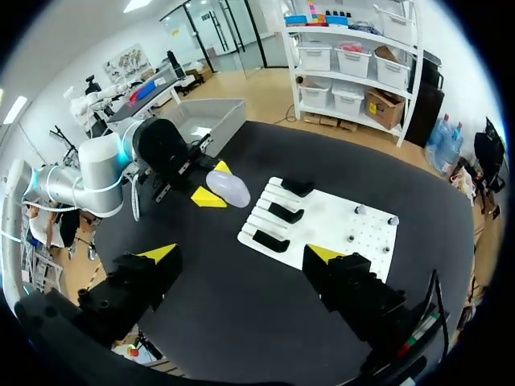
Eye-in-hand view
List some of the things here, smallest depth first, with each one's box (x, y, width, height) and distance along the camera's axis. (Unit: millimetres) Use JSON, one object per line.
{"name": "translucent white plastic object", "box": [206, 170, 44, 38], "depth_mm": 182}
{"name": "black plastic part", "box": [253, 230, 37, 23], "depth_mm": 280}
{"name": "white pegboard", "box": [237, 177, 160, 105], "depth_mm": 282}
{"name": "black plastic part", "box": [268, 203, 36, 21], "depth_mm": 301}
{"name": "black plastic part", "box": [281, 179, 34, 19], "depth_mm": 310}
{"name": "gray plastic bin", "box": [162, 99, 84, 58], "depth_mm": 659}
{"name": "white metal shelf", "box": [295, 65, 117, 35], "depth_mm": 879}
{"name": "white storage basket", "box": [297, 42, 35, 29], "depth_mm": 981}
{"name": "white storage basket", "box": [332, 85, 33, 32], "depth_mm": 1176}
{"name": "white metal shelf", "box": [299, 100, 103, 37], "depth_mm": 1233}
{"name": "cardboard box", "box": [339, 120, 19, 12], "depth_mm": 1371}
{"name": "cardboard box", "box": [320, 116, 18, 11], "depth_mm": 1511}
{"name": "cardboard box", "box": [303, 113, 18, 12], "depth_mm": 1588}

